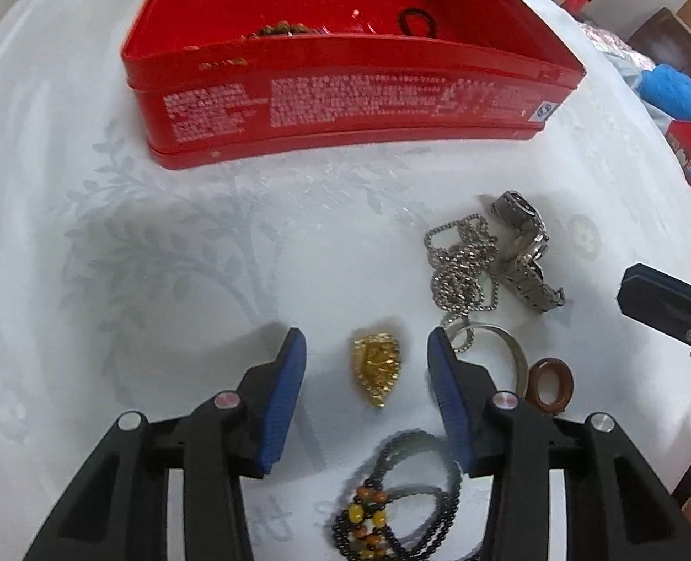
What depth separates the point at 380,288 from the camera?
14.7 cm

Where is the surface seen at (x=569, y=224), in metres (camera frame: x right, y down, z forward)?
(0.142, -0.034, 0.180)

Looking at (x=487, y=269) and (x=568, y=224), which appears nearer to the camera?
(x=487, y=269)

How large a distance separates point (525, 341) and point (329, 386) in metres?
0.098

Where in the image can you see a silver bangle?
(509,343)

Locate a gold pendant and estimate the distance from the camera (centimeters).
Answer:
(376, 367), 13.0 centimeters

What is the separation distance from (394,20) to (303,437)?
0.993 ft

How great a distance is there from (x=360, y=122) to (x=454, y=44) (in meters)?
0.059

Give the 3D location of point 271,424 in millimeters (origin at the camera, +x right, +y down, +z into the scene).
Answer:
(-19, 37, 81)

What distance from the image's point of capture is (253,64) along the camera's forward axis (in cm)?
10.4

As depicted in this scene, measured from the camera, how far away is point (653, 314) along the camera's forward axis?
96 millimetres

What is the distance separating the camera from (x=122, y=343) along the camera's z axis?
120 millimetres

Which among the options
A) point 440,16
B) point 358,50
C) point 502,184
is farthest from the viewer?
point 440,16

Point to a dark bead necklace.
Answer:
(394,516)

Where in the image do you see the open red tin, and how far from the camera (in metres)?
[343,113], 0.144 metres

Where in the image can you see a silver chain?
(460,263)

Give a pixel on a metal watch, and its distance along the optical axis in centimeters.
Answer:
(523, 246), 14.8 centimeters

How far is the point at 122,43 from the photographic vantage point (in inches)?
6.69

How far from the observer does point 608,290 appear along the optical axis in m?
0.170

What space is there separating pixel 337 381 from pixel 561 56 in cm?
23.7

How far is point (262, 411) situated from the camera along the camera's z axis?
80 mm

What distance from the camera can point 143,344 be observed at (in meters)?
0.122

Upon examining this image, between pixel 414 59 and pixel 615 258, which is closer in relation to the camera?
pixel 414 59
